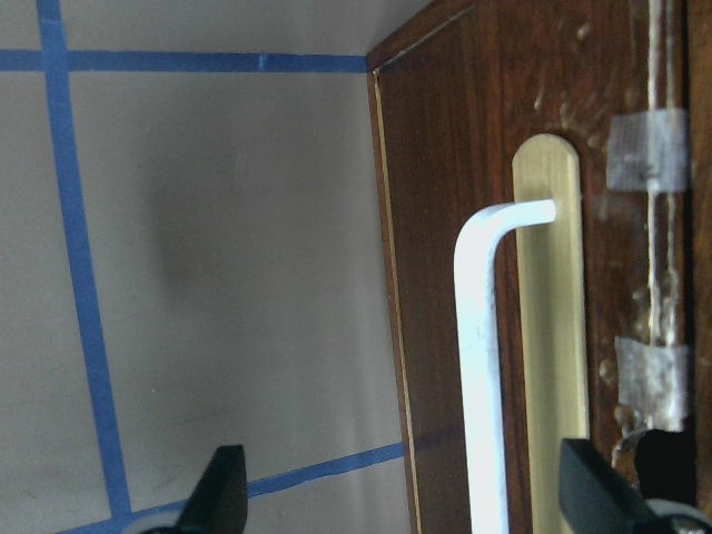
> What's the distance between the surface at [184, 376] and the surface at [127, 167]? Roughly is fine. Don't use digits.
eleven centimetres
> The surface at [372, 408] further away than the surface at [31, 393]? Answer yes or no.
yes
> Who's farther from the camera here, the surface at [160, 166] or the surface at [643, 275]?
the surface at [160, 166]
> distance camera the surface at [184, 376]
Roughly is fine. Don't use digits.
twenty-eight centimetres
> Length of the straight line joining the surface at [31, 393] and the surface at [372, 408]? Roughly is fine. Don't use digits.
nineteen centimetres
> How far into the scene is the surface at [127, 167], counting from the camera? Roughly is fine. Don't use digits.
twenty-six centimetres
